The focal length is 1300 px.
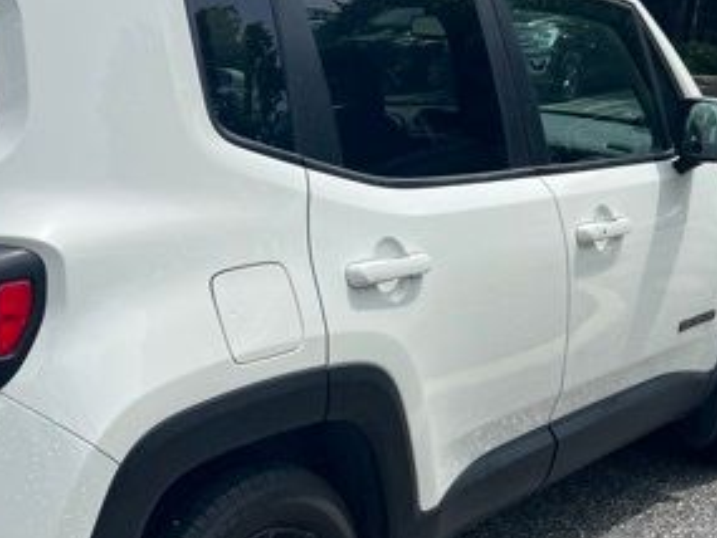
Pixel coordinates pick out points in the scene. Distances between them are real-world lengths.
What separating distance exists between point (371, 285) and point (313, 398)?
283 mm

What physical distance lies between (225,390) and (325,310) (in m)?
0.33

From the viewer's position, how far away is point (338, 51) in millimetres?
2772

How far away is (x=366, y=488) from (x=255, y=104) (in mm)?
870

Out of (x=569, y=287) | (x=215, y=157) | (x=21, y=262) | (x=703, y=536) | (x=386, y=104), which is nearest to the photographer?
(x=21, y=262)

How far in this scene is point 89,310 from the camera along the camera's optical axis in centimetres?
211

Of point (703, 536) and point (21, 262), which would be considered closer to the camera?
point (21, 262)

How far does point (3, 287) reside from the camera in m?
2.02

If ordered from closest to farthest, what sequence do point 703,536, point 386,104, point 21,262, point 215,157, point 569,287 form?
point 21,262 < point 215,157 < point 386,104 < point 569,287 < point 703,536

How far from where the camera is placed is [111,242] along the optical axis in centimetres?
217

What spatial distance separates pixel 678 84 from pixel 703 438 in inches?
47.5

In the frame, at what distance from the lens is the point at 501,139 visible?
324 cm

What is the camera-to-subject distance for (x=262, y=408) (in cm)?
240

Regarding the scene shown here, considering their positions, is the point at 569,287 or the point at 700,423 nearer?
the point at 569,287

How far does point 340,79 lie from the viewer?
9.03 ft

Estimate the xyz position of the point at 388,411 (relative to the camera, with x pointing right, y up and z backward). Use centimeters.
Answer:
(6, -30, -274)

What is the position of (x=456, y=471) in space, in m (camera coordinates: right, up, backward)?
(0.23, -0.47, -3.06)

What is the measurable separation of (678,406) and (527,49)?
1328 mm

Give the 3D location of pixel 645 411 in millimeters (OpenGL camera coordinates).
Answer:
(825, -415, -3883)

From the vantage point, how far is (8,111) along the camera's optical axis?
2.11 metres

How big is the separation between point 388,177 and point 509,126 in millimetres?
563

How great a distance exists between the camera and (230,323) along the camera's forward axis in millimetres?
2350
